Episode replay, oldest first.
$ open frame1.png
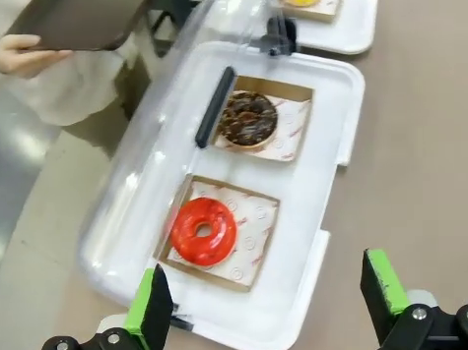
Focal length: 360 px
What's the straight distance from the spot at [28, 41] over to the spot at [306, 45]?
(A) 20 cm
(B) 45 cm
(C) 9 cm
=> B
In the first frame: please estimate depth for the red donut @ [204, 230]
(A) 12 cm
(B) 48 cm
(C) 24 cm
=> B
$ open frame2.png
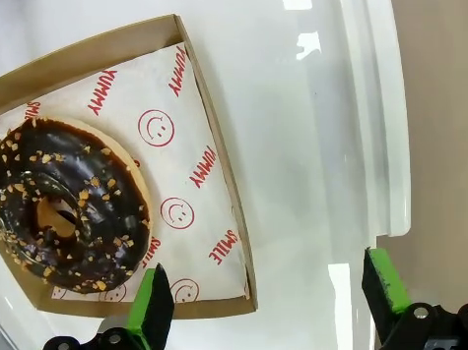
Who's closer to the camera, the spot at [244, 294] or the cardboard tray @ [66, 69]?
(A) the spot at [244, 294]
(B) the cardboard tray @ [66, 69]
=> B
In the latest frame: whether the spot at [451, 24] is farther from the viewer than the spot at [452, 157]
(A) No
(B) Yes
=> A
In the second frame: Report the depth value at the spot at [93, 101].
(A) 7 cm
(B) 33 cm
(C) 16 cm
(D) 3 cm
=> C
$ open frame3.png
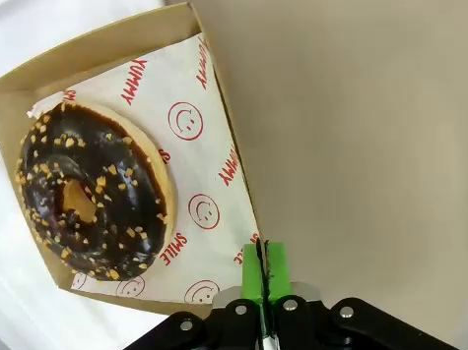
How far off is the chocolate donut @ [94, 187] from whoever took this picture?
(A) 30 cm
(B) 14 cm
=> B
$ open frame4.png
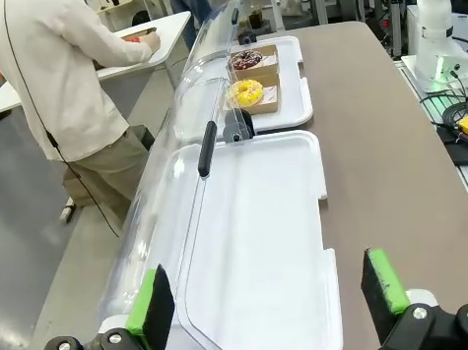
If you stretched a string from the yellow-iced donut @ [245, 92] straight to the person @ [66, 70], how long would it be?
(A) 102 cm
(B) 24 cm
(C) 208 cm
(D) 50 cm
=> D
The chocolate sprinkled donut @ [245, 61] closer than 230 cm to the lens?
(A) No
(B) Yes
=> B
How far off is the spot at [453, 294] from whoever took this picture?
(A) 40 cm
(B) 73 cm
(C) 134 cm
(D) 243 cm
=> A
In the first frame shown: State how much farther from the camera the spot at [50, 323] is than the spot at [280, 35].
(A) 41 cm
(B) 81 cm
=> B
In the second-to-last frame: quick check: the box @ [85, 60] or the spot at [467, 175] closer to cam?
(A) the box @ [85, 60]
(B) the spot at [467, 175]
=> A
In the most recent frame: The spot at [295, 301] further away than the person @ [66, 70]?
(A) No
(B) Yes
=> A
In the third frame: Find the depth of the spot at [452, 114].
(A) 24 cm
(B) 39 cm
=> A
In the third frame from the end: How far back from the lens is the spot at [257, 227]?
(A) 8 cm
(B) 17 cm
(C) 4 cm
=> B
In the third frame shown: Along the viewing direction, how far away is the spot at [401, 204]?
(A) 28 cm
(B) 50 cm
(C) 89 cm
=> A
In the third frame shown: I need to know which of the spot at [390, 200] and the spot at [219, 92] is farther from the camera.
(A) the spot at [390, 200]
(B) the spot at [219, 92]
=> A
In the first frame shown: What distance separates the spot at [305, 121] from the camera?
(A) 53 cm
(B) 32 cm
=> A
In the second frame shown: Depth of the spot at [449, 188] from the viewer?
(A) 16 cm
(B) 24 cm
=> A
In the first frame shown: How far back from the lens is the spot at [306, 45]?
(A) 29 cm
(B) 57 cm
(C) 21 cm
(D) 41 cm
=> B
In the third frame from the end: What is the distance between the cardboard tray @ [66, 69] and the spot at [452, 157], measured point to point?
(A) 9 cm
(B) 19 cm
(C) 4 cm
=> B
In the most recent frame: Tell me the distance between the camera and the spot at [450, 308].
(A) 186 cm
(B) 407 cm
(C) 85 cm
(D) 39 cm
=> D
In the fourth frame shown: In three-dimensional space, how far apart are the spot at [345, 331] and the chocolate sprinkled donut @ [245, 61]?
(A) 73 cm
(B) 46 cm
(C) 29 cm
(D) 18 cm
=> A
